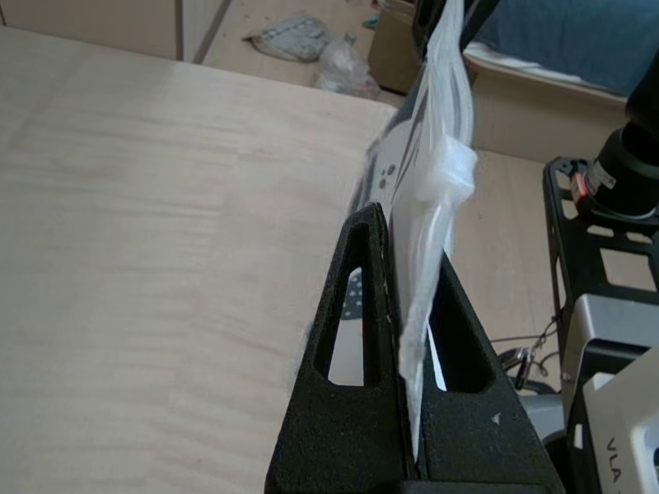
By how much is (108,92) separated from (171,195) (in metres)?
0.102

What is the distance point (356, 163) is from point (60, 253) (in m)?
0.190

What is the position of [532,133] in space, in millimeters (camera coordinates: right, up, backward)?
(551, 312, -1463)

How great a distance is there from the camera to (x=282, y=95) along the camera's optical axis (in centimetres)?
39.7

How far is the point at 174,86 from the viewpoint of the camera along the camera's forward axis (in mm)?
381

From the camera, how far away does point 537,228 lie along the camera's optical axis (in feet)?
4.653

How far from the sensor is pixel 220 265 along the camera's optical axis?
0.980 feet

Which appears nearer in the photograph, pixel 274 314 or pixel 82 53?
pixel 274 314

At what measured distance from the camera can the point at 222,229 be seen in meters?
0.313

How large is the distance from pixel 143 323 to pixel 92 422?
52mm

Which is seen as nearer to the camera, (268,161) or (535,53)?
(268,161)

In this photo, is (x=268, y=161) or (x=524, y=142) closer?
(x=268, y=161)

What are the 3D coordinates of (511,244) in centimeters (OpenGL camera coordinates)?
(45.5, 0.7, -136.0)

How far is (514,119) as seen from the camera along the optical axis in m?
1.437

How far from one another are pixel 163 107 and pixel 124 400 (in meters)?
0.206

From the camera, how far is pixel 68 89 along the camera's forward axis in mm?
357

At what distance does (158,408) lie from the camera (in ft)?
0.799

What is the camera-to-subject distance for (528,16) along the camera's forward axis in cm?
117.8

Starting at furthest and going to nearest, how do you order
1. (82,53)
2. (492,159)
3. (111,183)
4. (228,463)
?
(492,159), (82,53), (111,183), (228,463)

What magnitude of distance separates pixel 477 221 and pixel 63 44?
1.152 metres

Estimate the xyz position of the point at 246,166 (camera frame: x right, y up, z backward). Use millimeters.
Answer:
(-54, 52, -347)

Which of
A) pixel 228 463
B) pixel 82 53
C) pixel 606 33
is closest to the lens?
pixel 228 463

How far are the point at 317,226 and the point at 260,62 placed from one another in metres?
1.421
